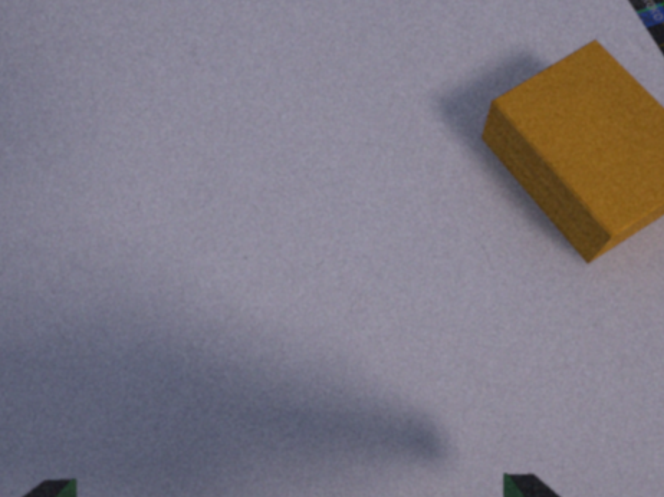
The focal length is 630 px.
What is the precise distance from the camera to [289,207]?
18.2 centimetres

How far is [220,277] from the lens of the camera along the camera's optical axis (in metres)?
0.176

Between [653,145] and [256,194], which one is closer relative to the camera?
[653,145]

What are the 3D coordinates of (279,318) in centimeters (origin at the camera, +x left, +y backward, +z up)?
(1.4, -17.0, -1.9)

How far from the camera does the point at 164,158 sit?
0.626 feet

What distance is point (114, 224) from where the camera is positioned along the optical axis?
18.4 centimetres

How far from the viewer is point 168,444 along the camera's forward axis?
0.160 meters

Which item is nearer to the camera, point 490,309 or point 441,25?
point 490,309

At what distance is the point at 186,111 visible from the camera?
0.196 meters

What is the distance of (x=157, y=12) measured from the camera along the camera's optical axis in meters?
0.212

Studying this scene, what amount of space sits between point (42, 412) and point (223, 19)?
0.133 meters

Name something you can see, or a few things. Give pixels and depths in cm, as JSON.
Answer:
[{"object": "block", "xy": [591, 148], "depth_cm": 15.9}]

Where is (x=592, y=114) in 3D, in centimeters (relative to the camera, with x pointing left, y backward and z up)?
(-6.6, -16.3, 3.4)

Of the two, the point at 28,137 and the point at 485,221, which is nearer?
the point at 485,221

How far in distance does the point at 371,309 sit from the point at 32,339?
0.307ft

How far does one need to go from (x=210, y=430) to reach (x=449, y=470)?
60 millimetres

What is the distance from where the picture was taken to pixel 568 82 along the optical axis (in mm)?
167

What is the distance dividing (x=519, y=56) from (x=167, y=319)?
5.13 inches
